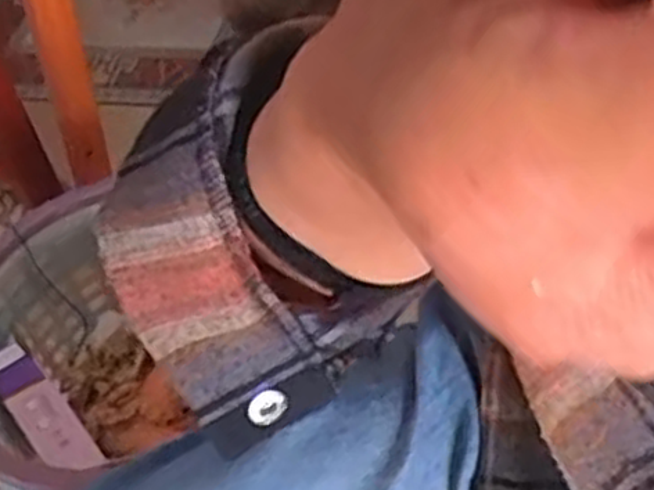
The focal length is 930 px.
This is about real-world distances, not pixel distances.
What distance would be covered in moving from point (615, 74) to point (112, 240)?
0.205 metres

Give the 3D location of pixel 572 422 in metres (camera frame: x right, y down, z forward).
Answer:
(0.078, 0.056, 0.292)

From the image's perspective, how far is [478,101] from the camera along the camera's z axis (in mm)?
97

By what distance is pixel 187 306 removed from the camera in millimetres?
278

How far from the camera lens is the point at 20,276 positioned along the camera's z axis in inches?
30.32

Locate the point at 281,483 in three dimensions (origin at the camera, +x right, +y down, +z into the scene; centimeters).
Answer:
(-1.9, 9.9, 38.6)

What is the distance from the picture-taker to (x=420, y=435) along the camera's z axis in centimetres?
39.4

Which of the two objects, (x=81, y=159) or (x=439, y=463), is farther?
(x=81, y=159)

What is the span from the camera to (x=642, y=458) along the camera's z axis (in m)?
0.279

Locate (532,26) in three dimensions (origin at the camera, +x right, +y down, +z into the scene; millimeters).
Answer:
(22, -23, 97)

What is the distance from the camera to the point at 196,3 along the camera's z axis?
158.7 centimetres

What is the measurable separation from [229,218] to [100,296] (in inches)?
24.27

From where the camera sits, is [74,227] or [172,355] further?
[74,227]

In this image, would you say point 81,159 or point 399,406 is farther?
point 81,159

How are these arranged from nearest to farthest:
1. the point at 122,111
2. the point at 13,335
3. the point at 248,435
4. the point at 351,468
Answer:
the point at 248,435, the point at 351,468, the point at 13,335, the point at 122,111

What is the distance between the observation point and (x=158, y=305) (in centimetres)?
27.9

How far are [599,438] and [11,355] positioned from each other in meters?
0.526

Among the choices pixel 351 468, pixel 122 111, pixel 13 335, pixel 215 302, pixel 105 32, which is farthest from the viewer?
pixel 105 32

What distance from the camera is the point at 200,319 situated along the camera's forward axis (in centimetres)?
28.3

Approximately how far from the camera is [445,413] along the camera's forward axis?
40.1cm

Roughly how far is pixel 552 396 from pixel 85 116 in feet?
2.875

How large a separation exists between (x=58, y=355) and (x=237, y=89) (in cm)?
61.6

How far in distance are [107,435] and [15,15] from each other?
116.9 cm
